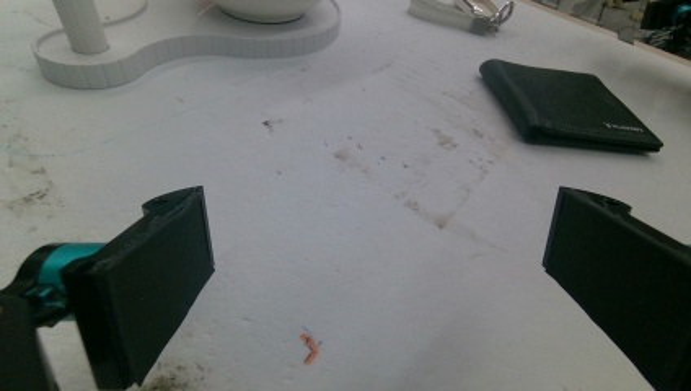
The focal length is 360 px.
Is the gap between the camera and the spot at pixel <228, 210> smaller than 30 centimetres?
yes

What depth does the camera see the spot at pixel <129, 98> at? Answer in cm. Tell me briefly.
From the viewpoint of this photo, the spot at pixel <129, 98> is 21.6 centimetres away.

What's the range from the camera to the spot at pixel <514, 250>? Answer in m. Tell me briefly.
The spot at pixel <514, 250> lies at roughly 0.183 metres from the camera.

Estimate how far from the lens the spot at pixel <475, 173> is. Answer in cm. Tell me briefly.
The distance from the camera to the spot at pixel <475, 173> is 22.1 centimetres.

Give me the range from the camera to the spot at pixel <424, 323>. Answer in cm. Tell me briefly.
The estimated depth of the spot at pixel <424, 323> from the camera is 14.7 centimetres.

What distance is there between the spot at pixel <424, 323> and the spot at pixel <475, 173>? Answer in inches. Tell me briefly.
Going straight from the spot at pixel <424, 323> to the spot at pixel <475, 173> covers 4.4 inches.

